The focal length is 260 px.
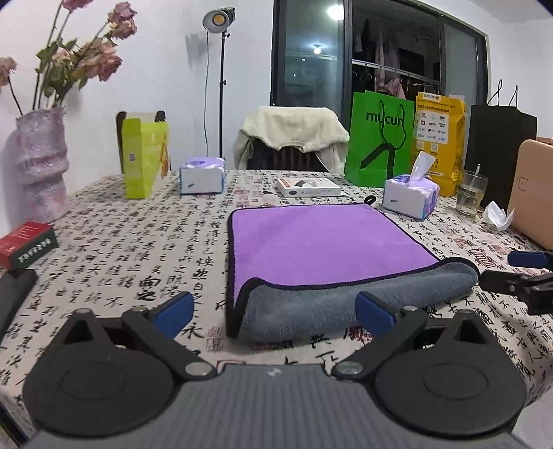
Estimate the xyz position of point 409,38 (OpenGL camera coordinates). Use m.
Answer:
(1.863, 2.657, -2.473)

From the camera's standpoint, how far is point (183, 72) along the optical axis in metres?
1.40

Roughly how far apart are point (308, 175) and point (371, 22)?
3288 mm

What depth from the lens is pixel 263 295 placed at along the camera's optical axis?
0.21 m

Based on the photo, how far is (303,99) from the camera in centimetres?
200.3

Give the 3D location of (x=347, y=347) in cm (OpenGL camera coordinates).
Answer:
(6.0, -9.8, -19.2)

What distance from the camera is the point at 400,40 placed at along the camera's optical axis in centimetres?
249.5

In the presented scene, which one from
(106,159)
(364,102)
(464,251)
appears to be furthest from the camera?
(106,159)

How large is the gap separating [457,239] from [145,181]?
65.0 centimetres

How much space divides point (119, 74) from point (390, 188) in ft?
3.29

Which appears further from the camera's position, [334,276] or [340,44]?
[340,44]

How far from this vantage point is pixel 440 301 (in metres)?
0.23

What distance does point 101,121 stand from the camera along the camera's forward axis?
27.01 inches

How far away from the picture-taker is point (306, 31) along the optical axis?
171.7 centimetres

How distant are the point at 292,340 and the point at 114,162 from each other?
93.9 cm

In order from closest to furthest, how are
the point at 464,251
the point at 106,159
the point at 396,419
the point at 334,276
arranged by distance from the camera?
the point at 396,419 → the point at 334,276 → the point at 464,251 → the point at 106,159

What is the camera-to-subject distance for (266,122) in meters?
1.39

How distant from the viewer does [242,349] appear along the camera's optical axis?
189 mm

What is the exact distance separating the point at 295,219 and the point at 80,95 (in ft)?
2.44

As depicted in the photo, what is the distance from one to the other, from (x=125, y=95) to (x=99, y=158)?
0.30m

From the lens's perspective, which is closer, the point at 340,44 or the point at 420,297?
the point at 420,297

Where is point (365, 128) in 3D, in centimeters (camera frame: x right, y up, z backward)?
(24.5, 27.5, -63.0)

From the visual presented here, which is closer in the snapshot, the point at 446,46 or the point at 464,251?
the point at 464,251
